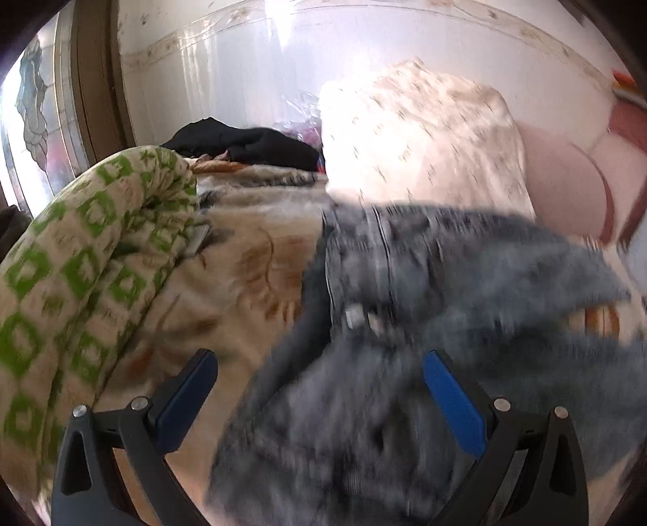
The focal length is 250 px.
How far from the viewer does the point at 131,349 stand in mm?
191

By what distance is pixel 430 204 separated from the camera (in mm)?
333

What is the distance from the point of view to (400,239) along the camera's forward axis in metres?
0.286

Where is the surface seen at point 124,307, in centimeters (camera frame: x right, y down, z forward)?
(-19.9, 3.0, 19.6)

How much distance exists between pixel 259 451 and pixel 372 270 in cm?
19.7

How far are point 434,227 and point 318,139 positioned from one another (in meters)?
0.304

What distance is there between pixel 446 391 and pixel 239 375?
0.175m

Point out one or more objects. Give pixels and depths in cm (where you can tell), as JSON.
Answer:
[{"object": "floral pillow", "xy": [421, 142], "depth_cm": 31.5}, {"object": "rolled green-and-cream quilt", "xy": [81, 275]}]

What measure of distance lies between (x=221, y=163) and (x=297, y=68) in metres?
0.415

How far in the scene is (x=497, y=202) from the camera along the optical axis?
1.017ft

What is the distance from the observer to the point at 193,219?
323mm

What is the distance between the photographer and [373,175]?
350mm

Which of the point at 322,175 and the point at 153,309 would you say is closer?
the point at 153,309

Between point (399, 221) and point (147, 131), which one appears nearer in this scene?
point (399, 221)

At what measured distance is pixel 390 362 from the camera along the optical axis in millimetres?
170

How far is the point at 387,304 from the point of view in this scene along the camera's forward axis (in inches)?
8.71

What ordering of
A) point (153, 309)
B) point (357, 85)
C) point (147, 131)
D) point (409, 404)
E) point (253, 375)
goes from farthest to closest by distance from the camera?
1. point (147, 131)
2. point (357, 85)
3. point (153, 309)
4. point (253, 375)
5. point (409, 404)

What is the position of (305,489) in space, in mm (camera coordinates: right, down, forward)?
(-9, 134, 115)
